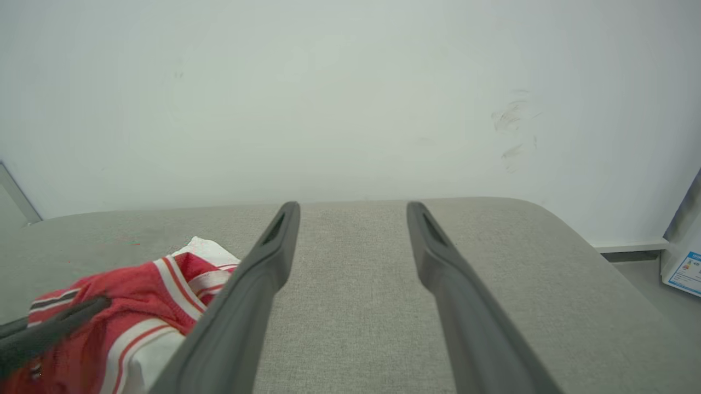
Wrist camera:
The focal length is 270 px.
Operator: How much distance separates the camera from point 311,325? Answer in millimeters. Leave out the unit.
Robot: 278
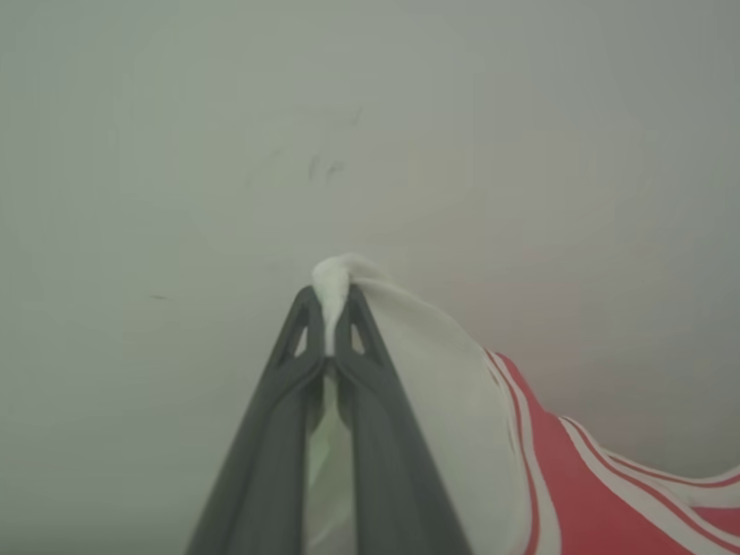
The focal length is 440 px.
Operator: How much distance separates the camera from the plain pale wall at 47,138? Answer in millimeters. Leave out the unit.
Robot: 256
